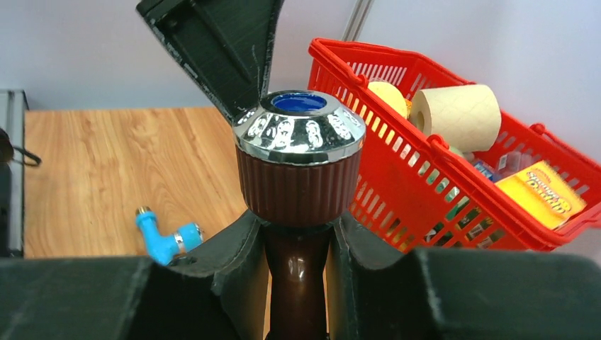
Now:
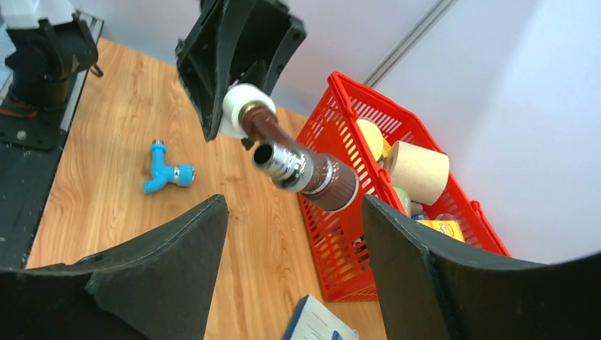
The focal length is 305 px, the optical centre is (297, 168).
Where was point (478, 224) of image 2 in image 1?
[554, 149]
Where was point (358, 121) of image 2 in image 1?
[370, 86]
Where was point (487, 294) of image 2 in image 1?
on the gripper
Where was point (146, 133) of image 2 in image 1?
[124, 204]
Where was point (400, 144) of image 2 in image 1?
[425, 93]
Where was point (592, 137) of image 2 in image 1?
out of view
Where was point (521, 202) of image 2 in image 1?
[599, 103]
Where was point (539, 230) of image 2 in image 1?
out of view
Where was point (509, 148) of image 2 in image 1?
[554, 45]
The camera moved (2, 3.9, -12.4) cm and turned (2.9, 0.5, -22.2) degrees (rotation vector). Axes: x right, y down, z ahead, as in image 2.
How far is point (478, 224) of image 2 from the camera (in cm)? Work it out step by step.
Match in image 1: (554, 149)
Lens distortion: small
With the camera's turn undone = (554, 149) rotated by (-2.9, -0.5, 22.2) degrees = (536, 262)
Disparity in x = 536 - 478 = 58 px
Pixels from centre = 536 - 297 = 239 px
Depth = (focal length · move right - pixels from centre · move ahead) / disparity = (305 · 2 - 239 · (-12.4)) / 58 = (610 - (-2963.6)) / 58 = 3573.6 / 58 = 61.6 cm
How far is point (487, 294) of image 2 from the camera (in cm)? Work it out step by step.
Match in image 1: it moves with the camera, so can't triangulate
Depth by eye ≈ 5.5 cm
